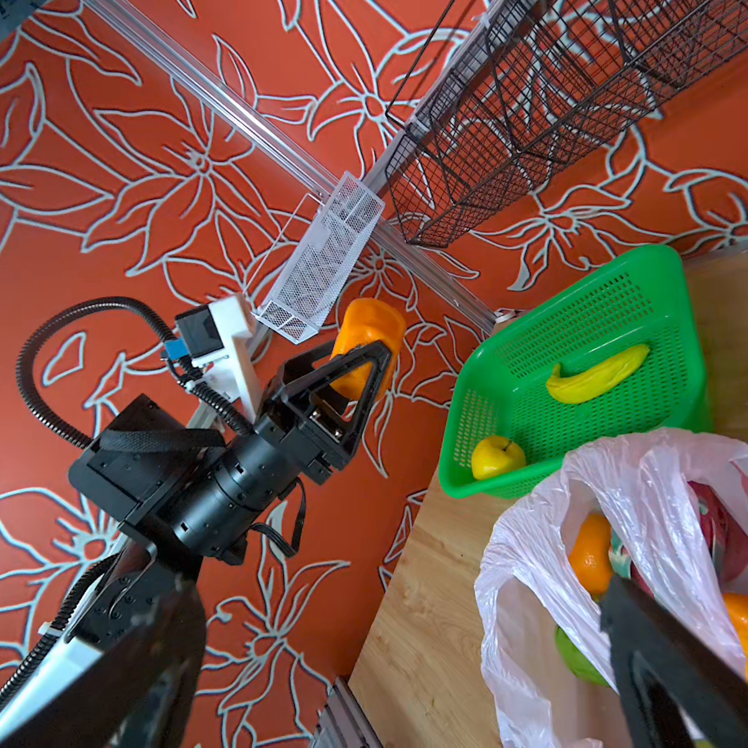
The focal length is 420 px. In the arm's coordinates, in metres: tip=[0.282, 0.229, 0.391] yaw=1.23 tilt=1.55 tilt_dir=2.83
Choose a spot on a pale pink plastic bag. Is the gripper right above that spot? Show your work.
Pale pink plastic bag: at (626, 476)
Going straight down, the gripper lands: right of the picture
Offset right in the picture ≈ 0.015 m, after correcting for the viewing angle (in raw pixels, the point is left of the landing spot)
Offset up in the picture ≈ 0.122 m
Picture right, in the arm's axes = (cos(yaw), sin(yaw)) = (cos(1.23), sin(1.23)) = (0.334, 0.942)
Picture up, in the arm's axes = (-sin(yaw), cos(yaw)) = (-0.942, 0.334)
Move = offset right * picture right + offset up * picture up = 0.015 * (0.334, 0.942) + 0.122 * (-0.942, 0.334) = (-0.110, 0.055) m
Goal = tip + move = (0.282, 0.229) + (-0.110, 0.055) = (0.172, 0.284) m
Distance to move = sqrt((-0.110)^2 + 0.055^2) = 0.123 m
Lined up (within 0.02 m)? 0.123 >= 0.02, so no
